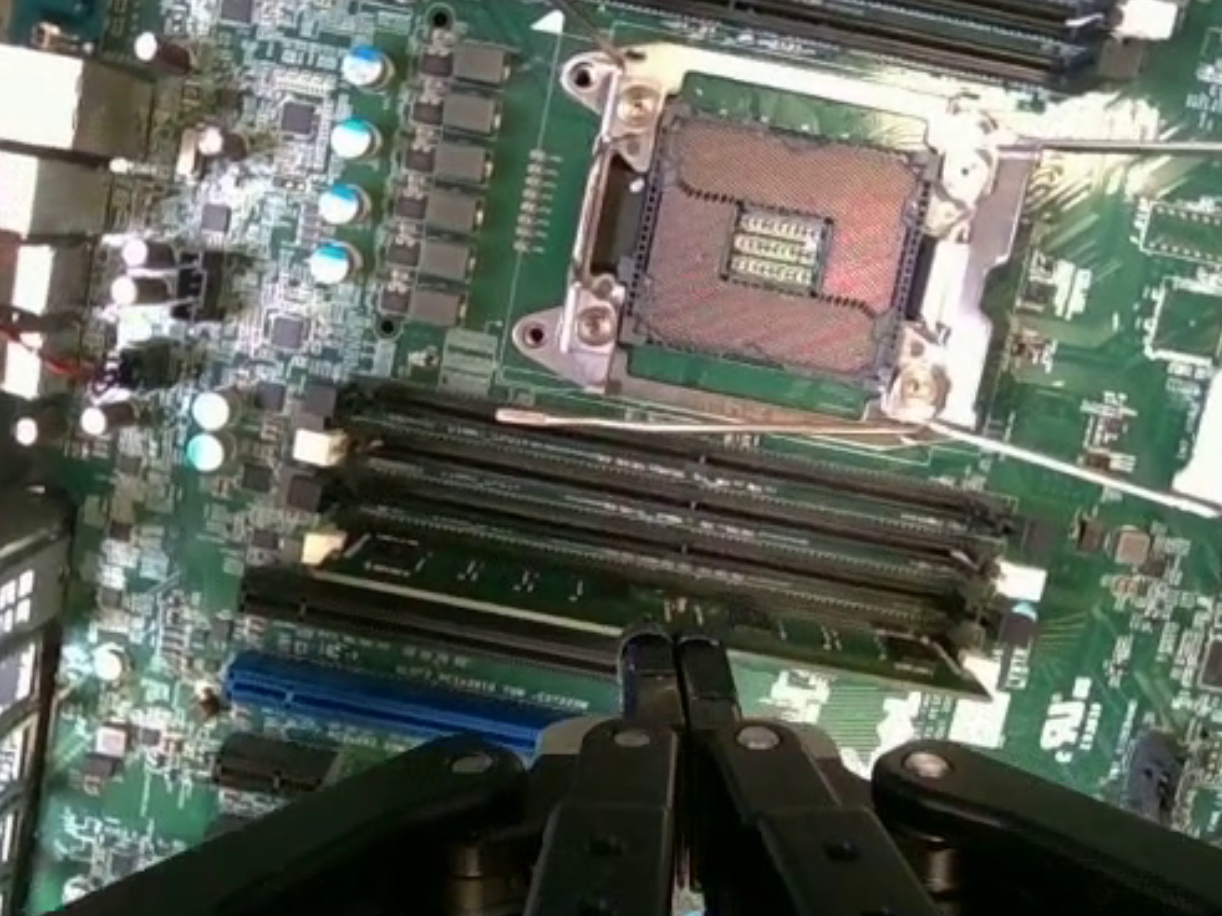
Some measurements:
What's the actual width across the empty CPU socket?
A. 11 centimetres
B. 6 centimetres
B.
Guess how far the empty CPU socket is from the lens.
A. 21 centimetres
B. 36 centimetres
A.
